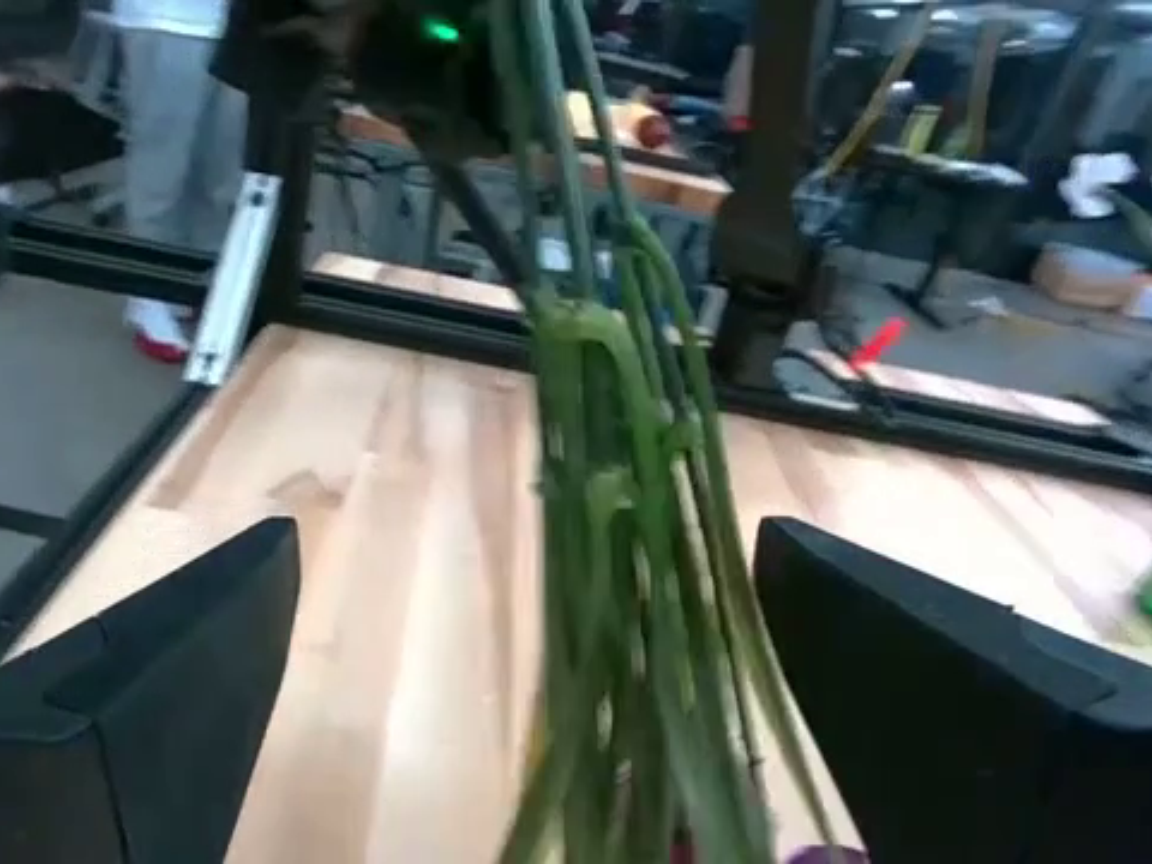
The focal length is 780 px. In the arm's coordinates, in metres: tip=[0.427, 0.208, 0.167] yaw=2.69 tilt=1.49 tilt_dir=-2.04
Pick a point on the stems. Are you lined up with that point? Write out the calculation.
Stems: at (622, 481)
Spot straight below the gripper: (548, 555)
Offset right in the image ~ 0.006 m
Offset up in the image ~ -0.003 m
Image right, in the arm's axes = (cos(yaw), sin(yaw)) = (cos(2.69), sin(2.69)) = (-0.900, 0.436)
Image up, in the arm's axes = (-sin(yaw), cos(yaw)) = (-0.436, -0.900)
Move = offset right * image right + offset up * image up = 0.006 * (-0.900, 0.436) + (-0.003) * (-0.436, -0.900) = (-0.004, 0.005) m
Goal = tip + move = (0.427, 0.208) + (-0.004, 0.005) = (0.423, 0.213) m
Distance to move = sqrt((-0.004)**2 + 0.005**2) = 0.006 m
Lined up (within 0.02 m)? 0.006 < 0.02, so yes
